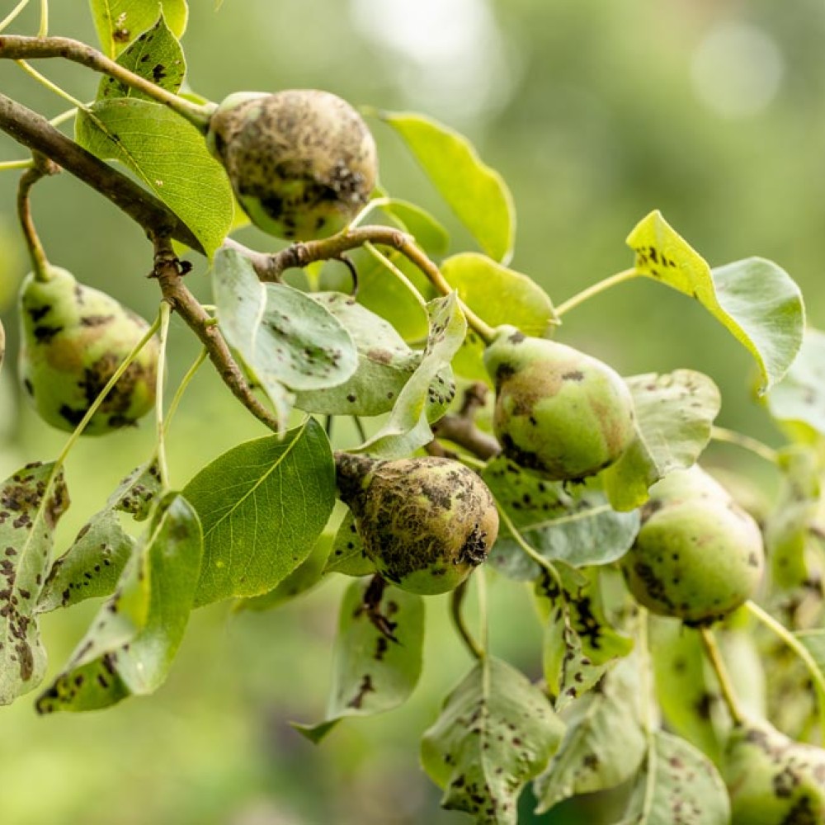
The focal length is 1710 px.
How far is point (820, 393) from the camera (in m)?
0.651
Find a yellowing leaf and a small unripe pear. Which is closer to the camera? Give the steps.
Yellowing leaf: pixel (728, 294), depth ≈ 50.7 cm
Small unripe pear: pixel (295, 160), depth ≈ 40.4 cm
Compare the depths: 40.4 < 50.7
Closer: small unripe pear
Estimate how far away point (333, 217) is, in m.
0.412
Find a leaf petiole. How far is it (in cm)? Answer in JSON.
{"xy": [596, 289], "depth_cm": 56.0}
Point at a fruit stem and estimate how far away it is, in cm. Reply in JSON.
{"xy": [160, 392], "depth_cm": 45.3}
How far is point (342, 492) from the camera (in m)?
0.462
